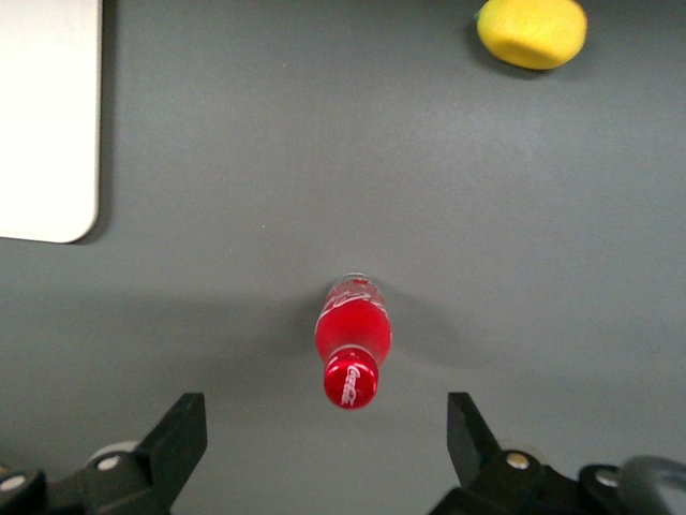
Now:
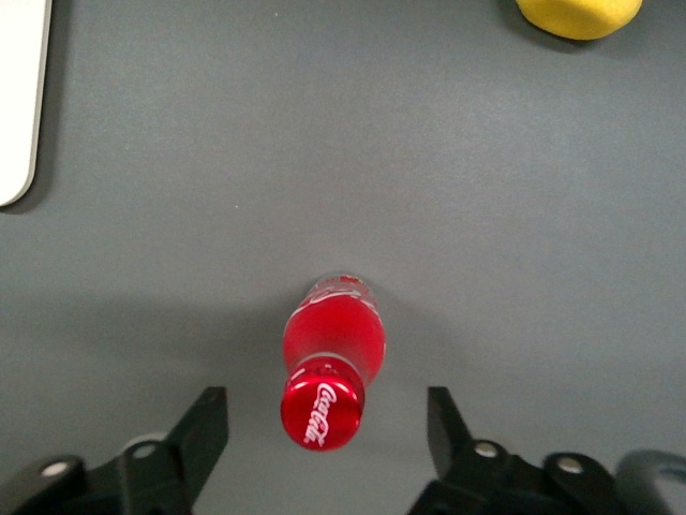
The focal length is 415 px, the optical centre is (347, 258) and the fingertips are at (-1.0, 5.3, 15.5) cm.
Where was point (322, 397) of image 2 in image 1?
[350, 375]
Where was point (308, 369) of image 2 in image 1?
[339, 357]
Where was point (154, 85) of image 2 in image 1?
[188, 130]
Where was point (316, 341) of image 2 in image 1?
[342, 336]
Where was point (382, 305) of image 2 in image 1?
[387, 298]
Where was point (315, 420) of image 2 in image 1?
[347, 389]
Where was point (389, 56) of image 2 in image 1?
[380, 92]
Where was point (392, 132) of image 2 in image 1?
[387, 156]
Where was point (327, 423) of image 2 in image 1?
[355, 391]
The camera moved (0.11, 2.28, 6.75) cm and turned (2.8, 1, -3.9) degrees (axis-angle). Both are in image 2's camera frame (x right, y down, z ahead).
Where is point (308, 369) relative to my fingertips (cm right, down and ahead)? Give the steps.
In image 1: (339, 357)
Lens distortion: small, but the parallax is too slight for a reliable depth
Depth by eye ≈ 15.6 cm
Right of the camera = (x - centre x) × depth / focal length = (308 - 347) × 15.6 / 415 = -1.5 cm
Down from the camera = (y - centre y) × depth / focal length = (369 - 258) × 15.6 / 415 = 4.2 cm
Offset = (right, down, depth) - fingertips = (-1.5, 4.2, 15.6) - (-1.0, 5.3, 15.5) = (-0.5, -1.1, 0.1) cm
Between the fingers? maybe
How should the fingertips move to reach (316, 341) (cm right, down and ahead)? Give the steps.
In image 1: (342, 336)
Lens distortion: small
Without the rotation = (342, 336) rotated by (-2.8, -1, 3.9) degrees = (329, 356)
Parallax in y = 356 - 341 = 15 px
Pixels from centre = 356 - 258 = 98 px
Depth = (focal length × move down - pixels from centre × move ahead) / parallax = (415 × 2.28 - 98 × 6.75) / 15 = (946.2 - 661.5) / 15 = 284.7 / 15 = 19.0 cm
Right of the camera = (x - centre x) × depth / focal length = (316 - 347) × 19.0 / 415 = -1.4 cm
Down from the camera = (y - centre y) × depth / focal length = (341 - 258) × 19.0 / 415 = 3.8 cm
Offset = (right, down, depth) - fingertips = (-1.4, 3.8, 19.0) - (-1.0, 5.3, 15.5) = (-0.4, -1.5, 3.5) cm
Between the fingers? no
